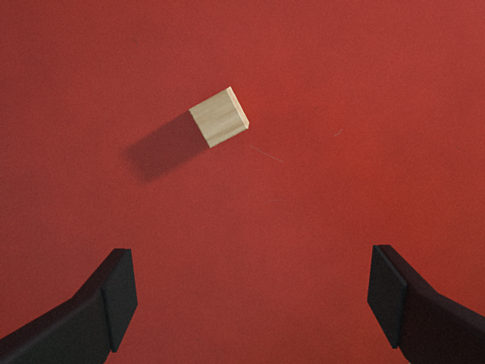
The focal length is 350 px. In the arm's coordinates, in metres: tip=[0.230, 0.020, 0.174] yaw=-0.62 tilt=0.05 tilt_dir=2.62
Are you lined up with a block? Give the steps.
Block: pixel (219, 117)
Where the gripper would land: (257, 145)
Error right in the picture ≈ -0.028 m
Error up in the picture ≈ 0.029 m
Picture right, in the arm's axes = (cos(yaw), sin(yaw)) = (cos(-0.62), sin(-0.62)) = (0.814, -0.581)
Picture up, in the arm's axes = (-sin(yaw), cos(yaw)) = (0.581, 0.814)
Move = error right × picture right + error up × picture up = -0.028 × (0.814, -0.581) + 0.029 × (0.581, 0.814) = (-0.006, 0.040) m
New position = tip + move = (0.230, 0.020) + (-0.006, 0.040) = (0.224, 0.060) m
Length of the move = √((-0.006)² + 0.040²) = 0.040 m
Lined up (within 0.02 m)? 0.040 ≥ 0.02, so no
